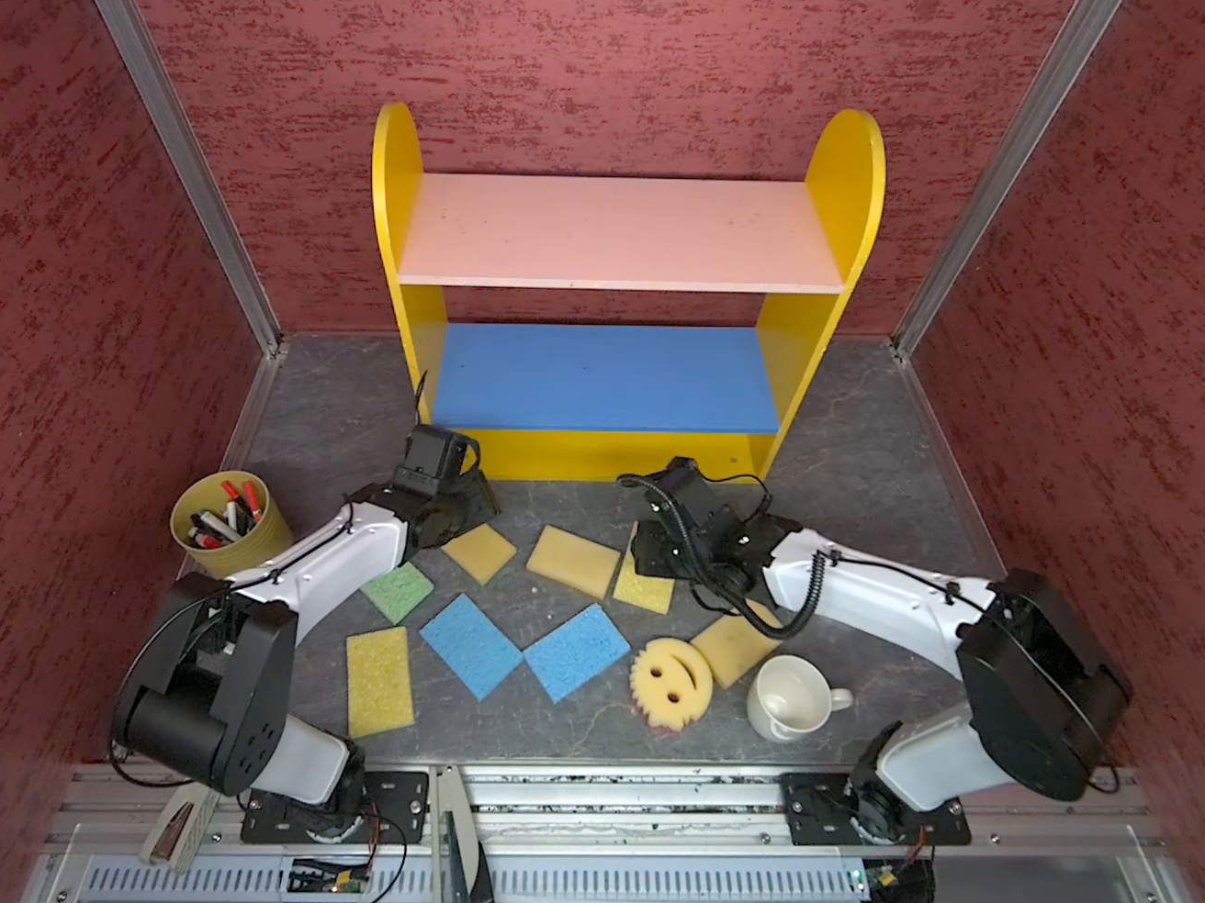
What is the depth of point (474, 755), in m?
0.79
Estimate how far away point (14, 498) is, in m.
0.69
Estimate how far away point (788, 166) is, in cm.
99.6
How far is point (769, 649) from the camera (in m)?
0.85
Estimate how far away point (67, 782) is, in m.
0.76
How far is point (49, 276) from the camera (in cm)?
73.1
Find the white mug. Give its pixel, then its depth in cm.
(790, 698), 82.8 cm
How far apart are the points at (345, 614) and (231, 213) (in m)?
0.66
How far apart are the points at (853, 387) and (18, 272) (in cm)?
118.7
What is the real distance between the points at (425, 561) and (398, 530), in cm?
34.8
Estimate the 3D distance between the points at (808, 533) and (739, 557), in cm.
6.7
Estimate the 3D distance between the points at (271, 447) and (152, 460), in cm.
18.0
